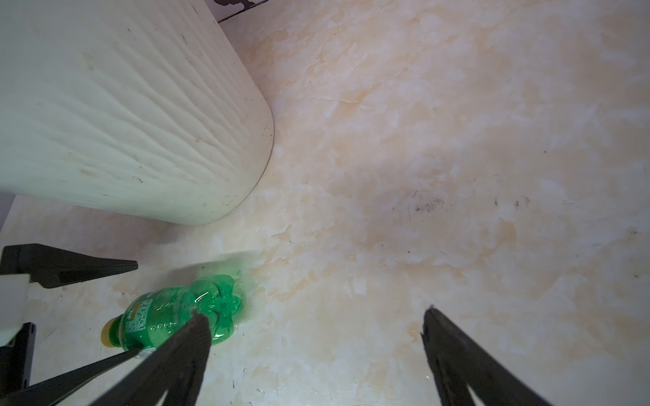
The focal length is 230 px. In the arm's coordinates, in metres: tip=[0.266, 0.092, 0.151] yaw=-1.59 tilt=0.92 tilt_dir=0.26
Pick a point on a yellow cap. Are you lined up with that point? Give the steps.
Yellow cap: at (107, 337)
Spot straight below the gripper: (364, 307)
Gap right in the image ≈ -0.257 m
Gap up in the image ≈ -0.026 m
Image right, in the arm's axes = (cos(yaw), sin(yaw)) = (cos(-1.59), sin(-1.59)) = (-0.019, -1.000)
Image up, in the arm's axes = (-sin(yaw), cos(yaw)) = (1.000, -0.019)
Move = gap right · image right + gap up · image up = -0.257 · (-0.019, -1.000) + (-0.026) · (1.000, -0.019) = (-0.021, 0.257) m
Goal = tip + move = (0.266, 0.092) + (-0.021, 0.257) = (0.245, 0.349) m
Length of the move = √((-0.021)² + 0.257²) = 0.258 m
Lined up (within 0.02 m)? 0.258 ≥ 0.02, so no
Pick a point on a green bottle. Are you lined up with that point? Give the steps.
Green bottle: at (163, 309)
Spot straight below the gripper: (364, 307)
Gap right in the image ≈ -0.181 m
Gap up in the image ≈ 0.000 m
Image right, in the arm's axes = (cos(yaw), sin(yaw)) = (cos(-1.59), sin(-1.59)) = (-0.019, -1.000)
Image up, in the arm's axes = (-sin(yaw), cos(yaw)) = (1.000, -0.019)
Move = gap right · image right + gap up · image up = -0.181 · (-0.019, -1.000) + 0.000 · (1.000, -0.019) = (0.003, 0.181) m
Goal = tip + move = (0.266, 0.092) + (0.003, 0.181) = (0.269, 0.273) m
Length of the move = √(0.003² + 0.181²) = 0.181 m
Lined up (within 0.02 m)? 0.181 ≥ 0.02, so no
